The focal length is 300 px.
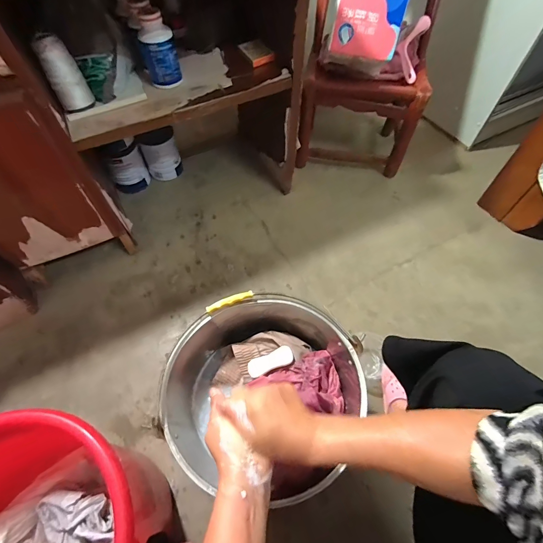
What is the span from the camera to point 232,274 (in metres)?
0.943

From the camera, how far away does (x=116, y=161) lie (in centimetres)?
97.4

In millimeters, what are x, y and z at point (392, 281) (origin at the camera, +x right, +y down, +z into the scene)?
(361, 31, 915)

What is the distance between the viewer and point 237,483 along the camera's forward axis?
30.5 cm

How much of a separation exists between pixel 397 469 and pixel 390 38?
979 mm

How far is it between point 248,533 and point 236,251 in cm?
76.7

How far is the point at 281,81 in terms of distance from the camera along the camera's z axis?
756 millimetres

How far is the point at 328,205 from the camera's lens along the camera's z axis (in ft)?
3.469

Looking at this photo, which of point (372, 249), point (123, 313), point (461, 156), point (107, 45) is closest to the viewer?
point (107, 45)

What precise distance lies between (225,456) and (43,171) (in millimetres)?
660

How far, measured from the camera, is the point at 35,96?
55.2cm

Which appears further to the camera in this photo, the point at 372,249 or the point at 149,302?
the point at 372,249

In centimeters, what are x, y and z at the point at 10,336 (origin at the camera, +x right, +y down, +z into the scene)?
(-78.4, 19.7, 89.0)

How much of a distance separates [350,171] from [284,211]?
27.2cm

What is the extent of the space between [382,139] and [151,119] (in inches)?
37.21

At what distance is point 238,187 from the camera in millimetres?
1138

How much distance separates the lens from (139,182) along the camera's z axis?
109.3cm

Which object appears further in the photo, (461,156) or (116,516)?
(461,156)

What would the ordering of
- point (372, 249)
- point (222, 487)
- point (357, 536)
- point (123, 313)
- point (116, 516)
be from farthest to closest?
point (372, 249) > point (123, 313) > point (357, 536) > point (116, 516) > point (222, 487)

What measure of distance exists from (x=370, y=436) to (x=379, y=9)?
974 mm

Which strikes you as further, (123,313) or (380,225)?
(380,225)

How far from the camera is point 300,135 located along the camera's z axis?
3.489 feet

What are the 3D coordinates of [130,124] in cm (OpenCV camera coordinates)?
(-31.7, -32.8, 68.2)
